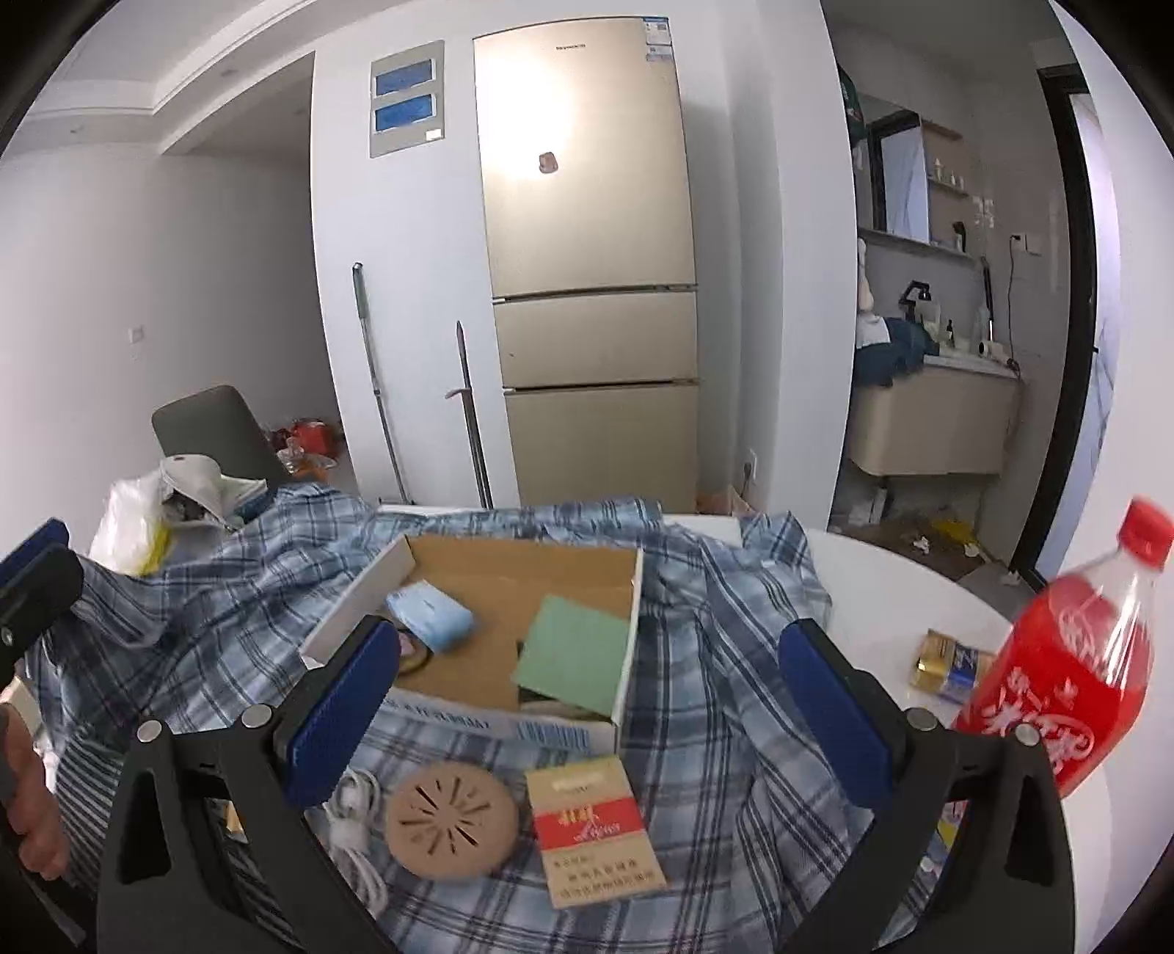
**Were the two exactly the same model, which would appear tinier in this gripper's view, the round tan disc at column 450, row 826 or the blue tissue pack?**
the blue tissue pack

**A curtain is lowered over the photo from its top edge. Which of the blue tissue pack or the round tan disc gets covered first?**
the blue tissue pack

